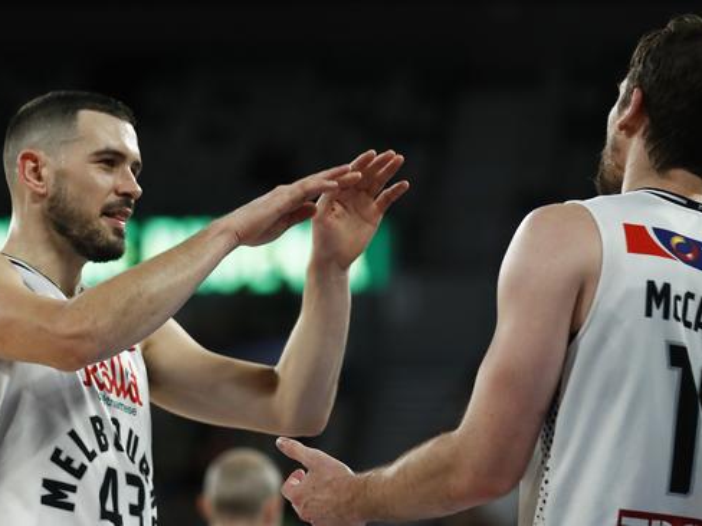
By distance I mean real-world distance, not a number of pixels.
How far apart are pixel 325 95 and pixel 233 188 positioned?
3.81 meters

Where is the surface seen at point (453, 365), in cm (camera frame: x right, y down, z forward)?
(155, 155, 3825)

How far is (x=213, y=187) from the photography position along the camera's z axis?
1611 inches

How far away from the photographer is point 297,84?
4369 centimetres

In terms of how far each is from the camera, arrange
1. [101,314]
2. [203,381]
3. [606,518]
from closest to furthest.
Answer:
[606,518] → [101,314] → [203,381]

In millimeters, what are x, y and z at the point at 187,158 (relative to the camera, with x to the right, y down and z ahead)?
(-2690, -1718, 41725)

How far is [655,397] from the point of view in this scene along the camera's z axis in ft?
20.1

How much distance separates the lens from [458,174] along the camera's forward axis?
4187cm

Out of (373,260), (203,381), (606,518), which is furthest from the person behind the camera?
(373,260)

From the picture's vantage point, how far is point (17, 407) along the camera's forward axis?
803cm

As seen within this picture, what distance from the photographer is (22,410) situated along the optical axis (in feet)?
26.3

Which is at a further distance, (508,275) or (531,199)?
(531,199)

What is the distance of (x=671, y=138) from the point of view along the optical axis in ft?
21.6

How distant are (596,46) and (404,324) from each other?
5561 mm

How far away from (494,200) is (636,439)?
34.8 m

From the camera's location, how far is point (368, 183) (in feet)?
29.0

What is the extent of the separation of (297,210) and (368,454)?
26.3m

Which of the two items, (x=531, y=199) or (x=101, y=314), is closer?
(x=101, y=314)

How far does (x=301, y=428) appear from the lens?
9375mm

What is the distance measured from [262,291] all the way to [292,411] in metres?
27.0

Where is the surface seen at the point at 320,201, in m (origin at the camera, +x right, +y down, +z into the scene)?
(-0.11, -0.22, 8.98)

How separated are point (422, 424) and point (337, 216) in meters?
27.2

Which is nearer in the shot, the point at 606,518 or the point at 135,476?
the point at 606,518
